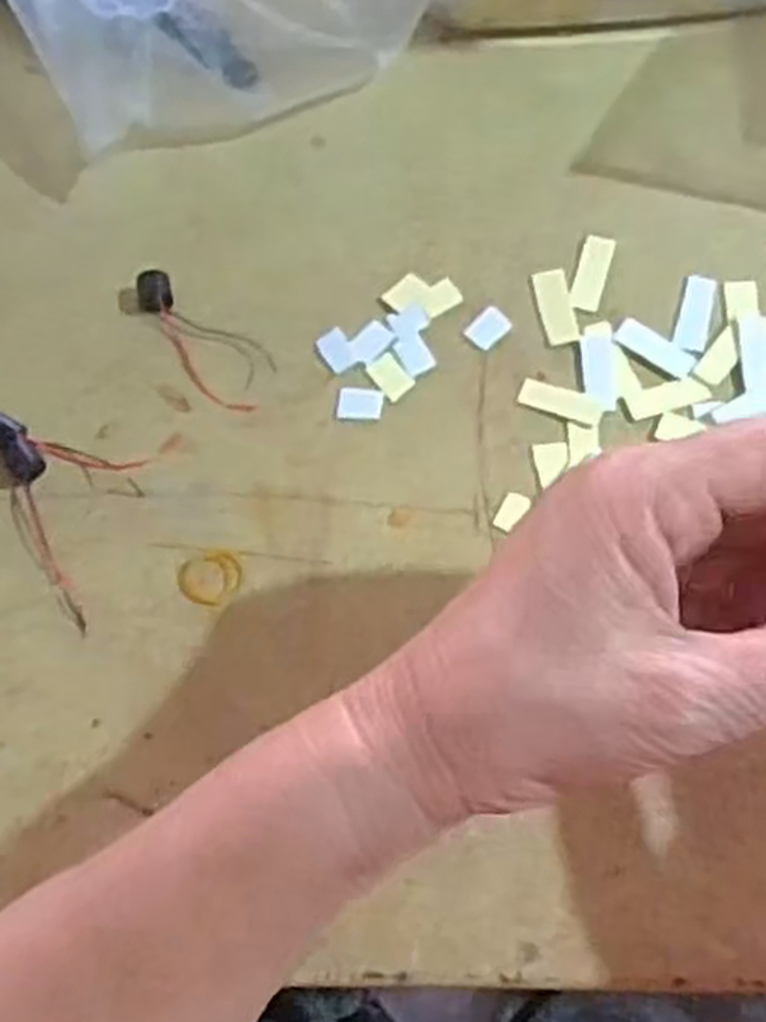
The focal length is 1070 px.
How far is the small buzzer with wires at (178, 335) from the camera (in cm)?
36.2
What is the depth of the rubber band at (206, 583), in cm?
34.2
